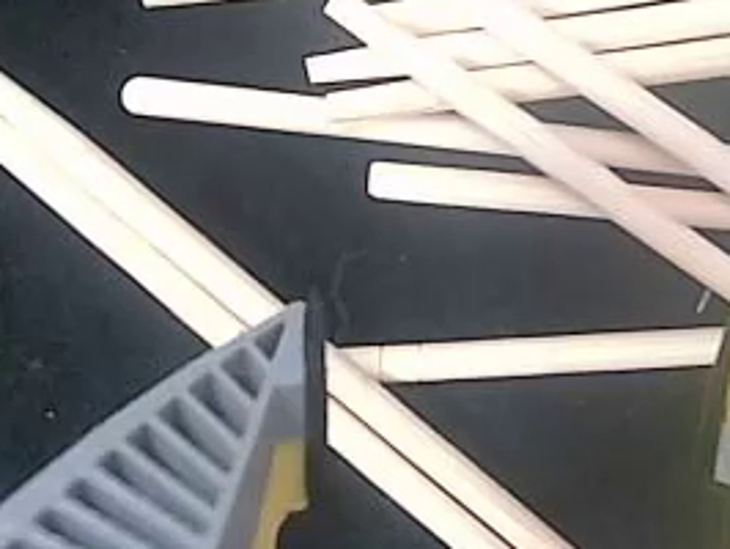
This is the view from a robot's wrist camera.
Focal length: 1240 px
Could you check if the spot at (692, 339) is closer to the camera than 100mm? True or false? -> False
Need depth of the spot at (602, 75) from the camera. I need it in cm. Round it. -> Roughly 18cm.
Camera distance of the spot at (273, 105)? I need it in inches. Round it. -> 8in or so.
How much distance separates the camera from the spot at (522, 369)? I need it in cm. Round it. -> About 19cm from the camera.
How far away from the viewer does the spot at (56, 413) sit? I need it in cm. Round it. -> Depth: 20cm.
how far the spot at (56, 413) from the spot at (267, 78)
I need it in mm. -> Close to 61mm.
